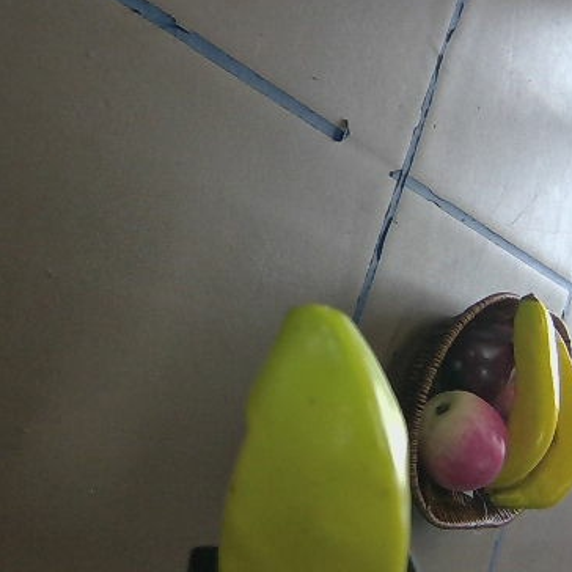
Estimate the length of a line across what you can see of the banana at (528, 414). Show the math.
True span ~ 15.8 cm
Endpoints: (520, 479), (544, 306)
Span in the image = sqrt((544 - 520)**2 + (479 - 306)**2) = 175 px
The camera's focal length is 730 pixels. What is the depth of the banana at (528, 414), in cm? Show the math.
Distance from the camera = focal length * true span / span in the image = 730 * 15.8 / 175 = 65.9 cm
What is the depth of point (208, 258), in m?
0.492
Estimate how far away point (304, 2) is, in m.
0.519
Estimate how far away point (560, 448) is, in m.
0.677
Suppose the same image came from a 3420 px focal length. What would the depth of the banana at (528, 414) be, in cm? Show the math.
Distance from the camera = focal length * true span / span in the image = 3420 * 15.8 / 175 = 308.8 cm
